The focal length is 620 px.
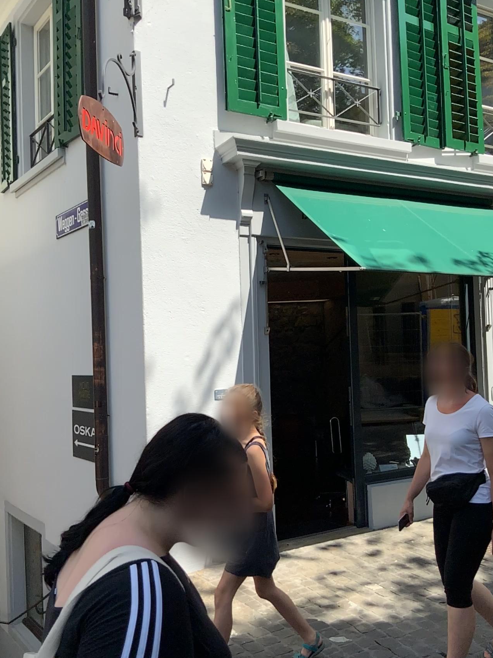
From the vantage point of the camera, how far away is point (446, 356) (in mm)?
2987

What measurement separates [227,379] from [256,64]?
244cm

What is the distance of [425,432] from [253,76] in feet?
10.2

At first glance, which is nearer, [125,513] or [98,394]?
[125,513]

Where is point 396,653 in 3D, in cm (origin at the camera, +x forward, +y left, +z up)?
(320, -77, -167)

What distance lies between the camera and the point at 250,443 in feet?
9.67

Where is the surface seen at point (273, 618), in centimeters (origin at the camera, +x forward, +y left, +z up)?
(354, -16, -165)

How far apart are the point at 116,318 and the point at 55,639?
12.0 ft

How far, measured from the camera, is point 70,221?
195 inches

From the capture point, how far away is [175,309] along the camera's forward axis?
14.7 ft

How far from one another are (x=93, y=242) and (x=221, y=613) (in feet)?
9.33

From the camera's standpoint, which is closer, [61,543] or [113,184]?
[61,543]

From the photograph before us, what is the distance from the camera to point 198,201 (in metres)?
4.59

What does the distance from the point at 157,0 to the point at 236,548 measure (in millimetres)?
3829

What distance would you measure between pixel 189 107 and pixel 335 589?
3486 mm

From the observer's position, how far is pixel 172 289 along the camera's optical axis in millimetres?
4463

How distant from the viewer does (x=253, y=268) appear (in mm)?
4791

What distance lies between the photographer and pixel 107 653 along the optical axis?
957mm

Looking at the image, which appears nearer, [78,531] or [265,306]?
[78,531]

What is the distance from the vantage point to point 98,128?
14.6ft

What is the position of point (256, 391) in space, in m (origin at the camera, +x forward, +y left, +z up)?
(3.04, -0.05, -0.30)
